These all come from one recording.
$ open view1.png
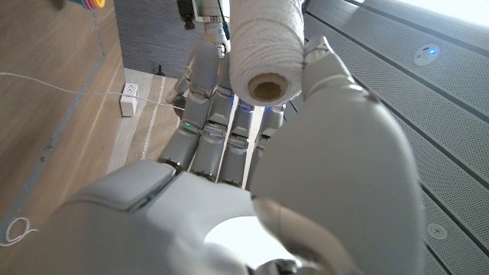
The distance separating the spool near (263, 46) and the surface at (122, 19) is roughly 138.8cm.
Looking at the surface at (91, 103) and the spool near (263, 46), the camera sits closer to the spool near (263, 46).
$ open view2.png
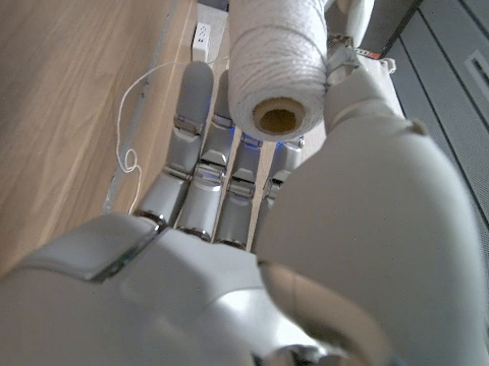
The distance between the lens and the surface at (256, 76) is 9.5cm.
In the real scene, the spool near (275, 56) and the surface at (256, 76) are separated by 1.1cm, point to point.
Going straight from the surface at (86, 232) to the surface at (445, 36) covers 196.7cm.
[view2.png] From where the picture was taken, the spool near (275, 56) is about 9.5cm away.
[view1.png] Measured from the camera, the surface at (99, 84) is 48.8cm away.
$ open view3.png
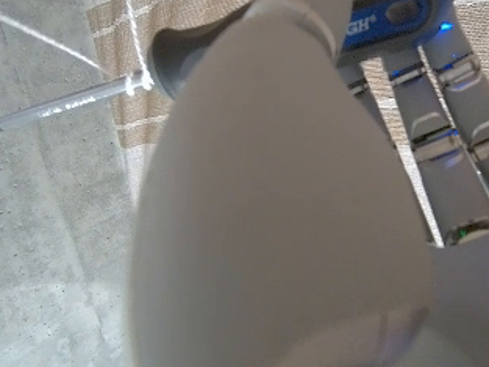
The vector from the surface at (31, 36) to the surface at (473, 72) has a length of 101.1cm.
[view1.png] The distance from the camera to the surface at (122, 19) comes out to 105.6cm.
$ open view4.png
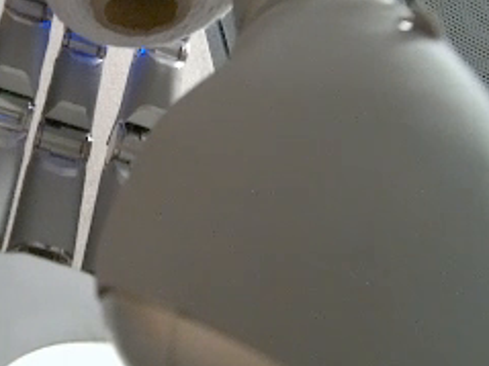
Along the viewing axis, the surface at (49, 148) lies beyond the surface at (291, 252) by 5.2cm.
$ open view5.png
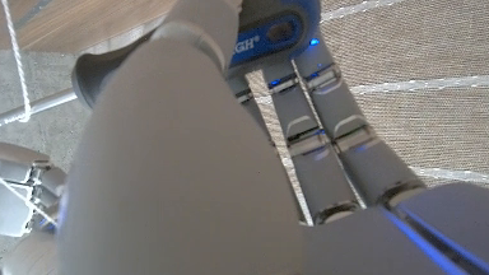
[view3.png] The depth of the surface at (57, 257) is 93.9cm.
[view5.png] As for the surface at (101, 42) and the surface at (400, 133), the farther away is the surface at (101, 42).
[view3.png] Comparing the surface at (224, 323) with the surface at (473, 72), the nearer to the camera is the surface at (224, 323).
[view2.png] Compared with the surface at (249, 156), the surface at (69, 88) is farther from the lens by 6.4cm.
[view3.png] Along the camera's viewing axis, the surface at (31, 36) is 89.4cm out.
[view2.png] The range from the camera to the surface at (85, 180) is 22.3cm.
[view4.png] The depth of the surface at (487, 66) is 114.2cm.
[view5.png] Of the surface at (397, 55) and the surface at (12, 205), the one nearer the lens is the surface at (12, 205).
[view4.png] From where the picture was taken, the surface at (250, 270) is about 5.9cm away.
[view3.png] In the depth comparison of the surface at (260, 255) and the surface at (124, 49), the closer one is the surface at (260, 255).
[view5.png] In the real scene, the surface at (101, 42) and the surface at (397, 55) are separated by 75.0cm, point to point.
